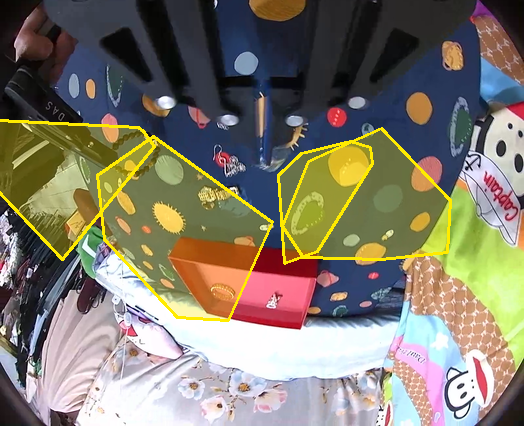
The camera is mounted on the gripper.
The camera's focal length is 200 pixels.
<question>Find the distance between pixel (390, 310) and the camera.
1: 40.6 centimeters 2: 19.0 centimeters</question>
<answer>1: 40.6 centimeters</answer>
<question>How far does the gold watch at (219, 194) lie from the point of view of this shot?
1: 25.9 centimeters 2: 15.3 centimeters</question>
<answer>1: 25.9 centimeters</answer>
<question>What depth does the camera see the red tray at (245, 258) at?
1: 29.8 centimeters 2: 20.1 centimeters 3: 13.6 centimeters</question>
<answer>1: 29.8 centimeters</answer>
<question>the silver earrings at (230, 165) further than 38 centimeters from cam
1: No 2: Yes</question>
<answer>1: No</answer>
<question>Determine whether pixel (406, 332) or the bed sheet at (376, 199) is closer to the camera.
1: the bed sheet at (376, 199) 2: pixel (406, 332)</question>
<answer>1: the bed sheet at (376, 199)</answer>
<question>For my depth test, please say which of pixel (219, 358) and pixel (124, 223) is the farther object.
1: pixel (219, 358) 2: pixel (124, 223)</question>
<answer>1: pixel (219, 358)</answer>
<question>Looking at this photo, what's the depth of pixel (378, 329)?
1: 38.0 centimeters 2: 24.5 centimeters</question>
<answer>1: 38.0 centimeters</answer>
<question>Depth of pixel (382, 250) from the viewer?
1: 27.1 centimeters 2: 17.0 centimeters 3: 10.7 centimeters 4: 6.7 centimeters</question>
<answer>1: 27.1 centimeters</answer>
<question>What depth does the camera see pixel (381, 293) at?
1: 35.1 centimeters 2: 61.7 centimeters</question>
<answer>1: 35.1 centimeters</answer>
